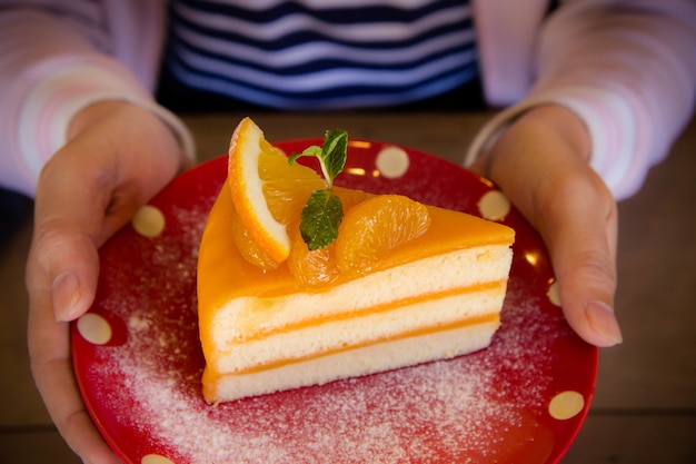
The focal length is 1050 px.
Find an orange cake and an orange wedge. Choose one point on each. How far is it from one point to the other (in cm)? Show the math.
Orange cake: pixel (338, 286), depth ≈ 35.9 cm
Orange wedge: pixel (267, 189), depth ≈ 34.8 cm
Offset across the image ≈ 4.0 cm
Depth offset = 35.9 − 34.8 = 1.1 cm
Distance = √(offset across the image² + depth offset²) = √(4.0² + 1.1²) = 4.1 cm
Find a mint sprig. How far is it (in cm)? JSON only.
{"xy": [324, 199], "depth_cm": 34.1}
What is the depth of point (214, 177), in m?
0.411
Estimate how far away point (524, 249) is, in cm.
38.8
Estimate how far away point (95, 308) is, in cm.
36.2
